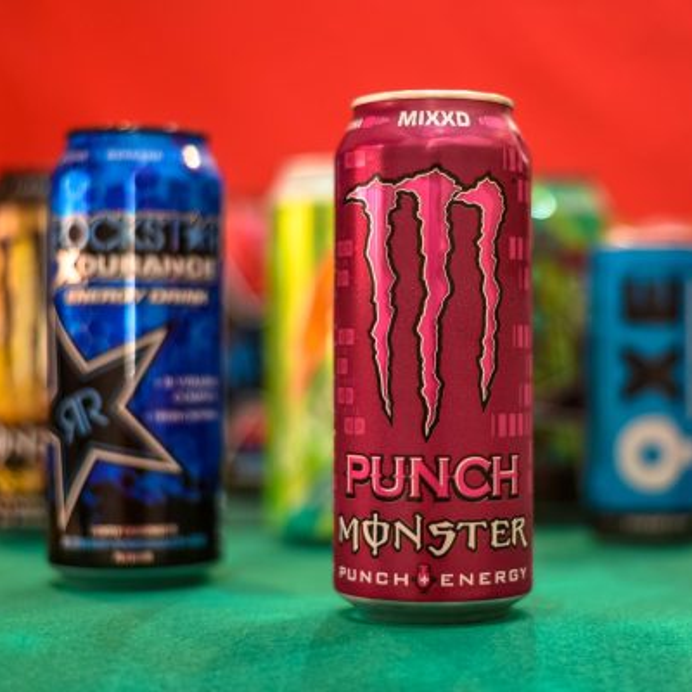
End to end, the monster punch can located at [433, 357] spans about 176 mm.
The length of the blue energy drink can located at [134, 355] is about 168 mm.
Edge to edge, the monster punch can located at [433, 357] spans 66 mm.
